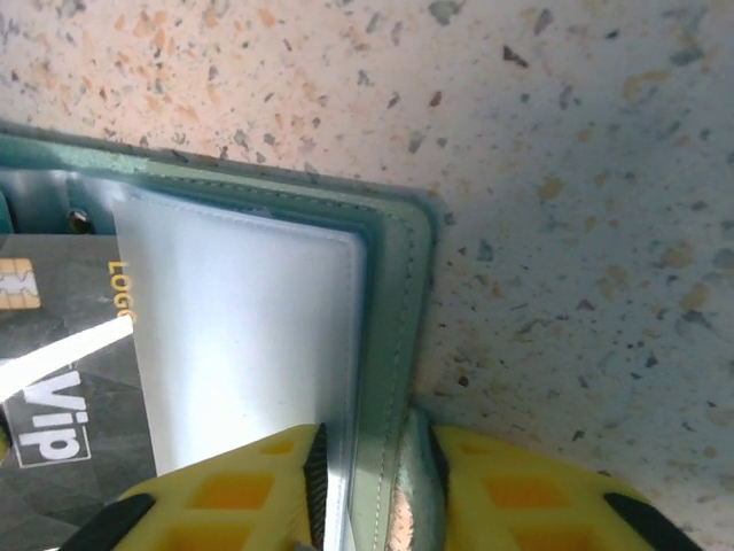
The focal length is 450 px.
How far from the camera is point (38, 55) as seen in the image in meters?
0.09

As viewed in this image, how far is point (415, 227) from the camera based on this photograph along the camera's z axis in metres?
0.08

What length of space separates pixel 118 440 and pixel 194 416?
23 millimetres

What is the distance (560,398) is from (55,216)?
0.369 ft

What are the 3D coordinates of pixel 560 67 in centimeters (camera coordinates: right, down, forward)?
(2.6, -2.9, 6.1)

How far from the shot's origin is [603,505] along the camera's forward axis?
6.0cm

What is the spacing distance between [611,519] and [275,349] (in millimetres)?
63

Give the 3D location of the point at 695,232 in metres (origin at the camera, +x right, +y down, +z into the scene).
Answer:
(0.046, -0.007, 0.062)

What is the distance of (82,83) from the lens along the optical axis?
9.0 centimetres

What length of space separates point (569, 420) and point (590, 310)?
2.2cm

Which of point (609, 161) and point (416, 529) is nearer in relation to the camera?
point (609, 161)

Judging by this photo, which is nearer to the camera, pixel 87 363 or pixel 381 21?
pixel 381 21

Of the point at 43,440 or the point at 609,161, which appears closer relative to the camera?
the point at 609,161

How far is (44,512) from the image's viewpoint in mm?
113

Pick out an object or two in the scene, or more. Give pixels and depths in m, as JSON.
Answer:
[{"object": "dark card", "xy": [69, 379], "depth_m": 0.102}, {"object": "open card holder", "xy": [396, 265], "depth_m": 0.079}]

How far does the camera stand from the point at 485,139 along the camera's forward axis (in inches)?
2.65

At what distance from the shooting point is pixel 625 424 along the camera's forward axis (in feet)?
0.25

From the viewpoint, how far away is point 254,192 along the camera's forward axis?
3.34 inches
